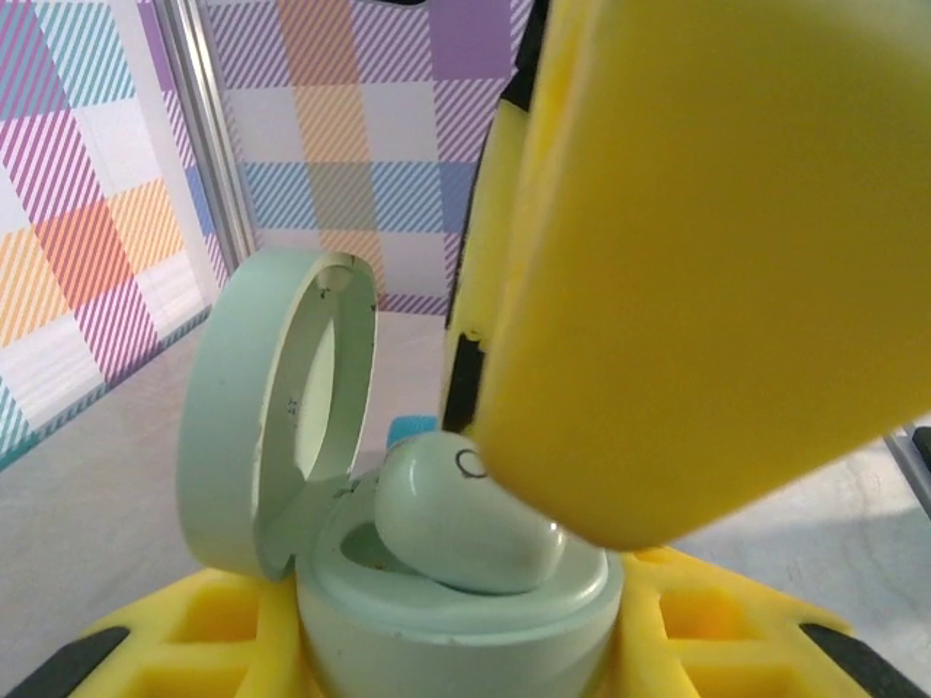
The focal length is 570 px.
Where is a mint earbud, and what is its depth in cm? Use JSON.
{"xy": [466, 516], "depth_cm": 5.6}
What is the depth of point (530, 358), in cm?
3.6
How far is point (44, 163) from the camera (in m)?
0.531
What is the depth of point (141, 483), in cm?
45.6
